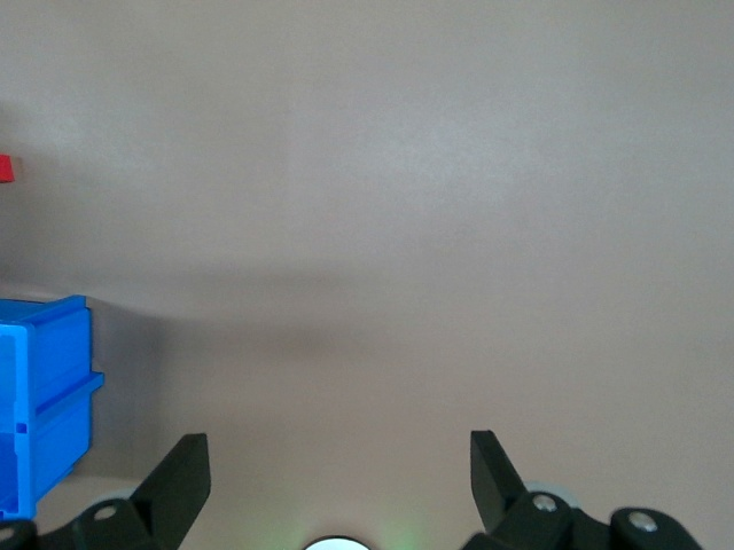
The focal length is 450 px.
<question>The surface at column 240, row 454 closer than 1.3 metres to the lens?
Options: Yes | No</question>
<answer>Yes</answer>
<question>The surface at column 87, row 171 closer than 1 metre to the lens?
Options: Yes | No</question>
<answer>Yes</answer>
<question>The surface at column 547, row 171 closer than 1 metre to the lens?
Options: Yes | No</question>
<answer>Yes</answer>
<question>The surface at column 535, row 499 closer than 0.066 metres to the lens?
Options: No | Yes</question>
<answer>No</answer>
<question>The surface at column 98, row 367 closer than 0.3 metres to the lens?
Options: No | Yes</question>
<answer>No</answer>
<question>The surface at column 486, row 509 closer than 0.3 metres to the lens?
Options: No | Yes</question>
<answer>Yes</answer>
